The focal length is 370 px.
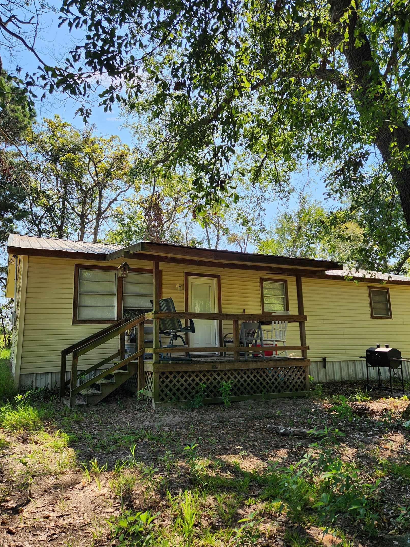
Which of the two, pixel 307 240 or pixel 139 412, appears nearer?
pixel 139 412

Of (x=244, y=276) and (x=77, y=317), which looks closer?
(x=77, y=317)

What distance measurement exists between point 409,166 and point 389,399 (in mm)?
5431

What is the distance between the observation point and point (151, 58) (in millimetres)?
5966

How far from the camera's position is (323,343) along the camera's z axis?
41.1ft

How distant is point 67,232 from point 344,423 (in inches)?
839

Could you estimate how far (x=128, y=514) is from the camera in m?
3.04

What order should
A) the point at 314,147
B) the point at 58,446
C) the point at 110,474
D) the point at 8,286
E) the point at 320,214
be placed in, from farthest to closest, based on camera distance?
the point at 8,286 → the point at 320,214 → the point at 314,147 → the point at 58,446 → the point at 110,474

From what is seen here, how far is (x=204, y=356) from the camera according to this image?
1013 centimetres

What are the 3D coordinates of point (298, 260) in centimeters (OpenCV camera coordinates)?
(237, -33, 944)

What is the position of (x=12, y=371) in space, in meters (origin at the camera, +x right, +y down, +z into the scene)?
(-5.00, 2.54, 9.64)

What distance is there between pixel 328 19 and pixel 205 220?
385cm

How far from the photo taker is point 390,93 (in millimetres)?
5442

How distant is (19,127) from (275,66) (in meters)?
7.43

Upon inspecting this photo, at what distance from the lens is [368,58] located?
6.76 m

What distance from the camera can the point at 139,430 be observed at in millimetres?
5457

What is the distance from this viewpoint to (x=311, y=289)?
12.5 m

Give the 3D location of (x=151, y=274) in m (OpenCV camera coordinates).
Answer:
(-1.44, 0.03, 10.14)

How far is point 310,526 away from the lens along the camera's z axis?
122 inches

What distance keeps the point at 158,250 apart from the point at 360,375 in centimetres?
971

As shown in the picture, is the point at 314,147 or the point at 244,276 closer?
the point at 314,147

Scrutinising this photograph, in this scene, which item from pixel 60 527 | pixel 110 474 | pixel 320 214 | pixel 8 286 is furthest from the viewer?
pixel 8 286

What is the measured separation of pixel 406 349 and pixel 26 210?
20.7m
